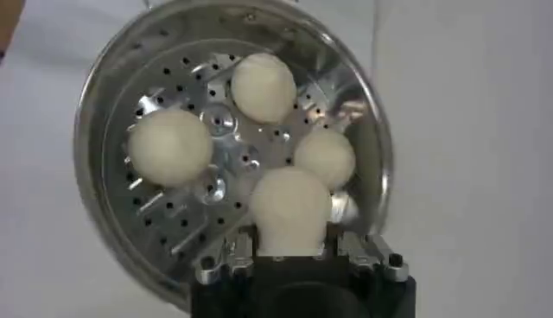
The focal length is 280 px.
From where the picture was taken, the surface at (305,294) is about 10.7 cm away.
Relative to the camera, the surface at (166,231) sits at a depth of 27.2 cm.
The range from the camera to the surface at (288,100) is 30.9 cm.
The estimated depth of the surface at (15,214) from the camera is 34.5 cm.
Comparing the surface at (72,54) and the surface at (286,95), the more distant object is the surface at (72,54).
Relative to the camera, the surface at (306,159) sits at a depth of 31.6 cm.
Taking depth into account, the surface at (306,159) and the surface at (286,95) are 7.3 cm apart.
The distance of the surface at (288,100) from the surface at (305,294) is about 23.4 cm.
